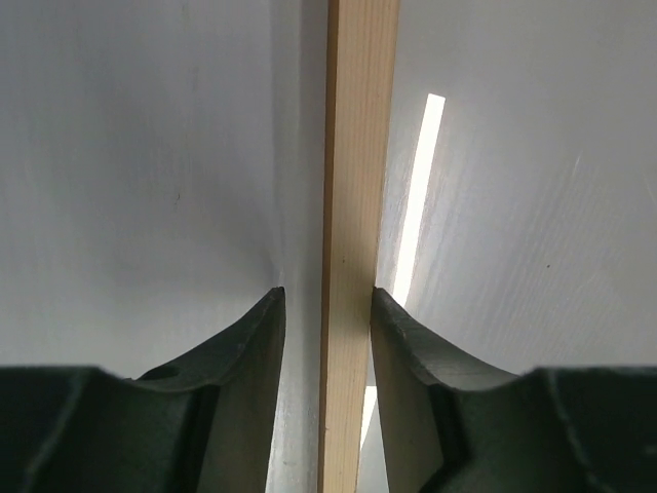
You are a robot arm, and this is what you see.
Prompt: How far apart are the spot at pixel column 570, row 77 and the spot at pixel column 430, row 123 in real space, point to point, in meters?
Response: 0.048m

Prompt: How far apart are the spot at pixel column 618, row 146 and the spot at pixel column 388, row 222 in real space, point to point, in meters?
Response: 0.086m

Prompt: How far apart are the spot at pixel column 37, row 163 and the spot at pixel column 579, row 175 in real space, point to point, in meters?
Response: 0.181m

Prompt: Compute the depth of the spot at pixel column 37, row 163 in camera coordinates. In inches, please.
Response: 4.8in

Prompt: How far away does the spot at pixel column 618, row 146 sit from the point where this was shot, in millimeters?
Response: 141mm

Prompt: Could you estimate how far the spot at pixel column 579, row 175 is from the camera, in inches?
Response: 5.7in

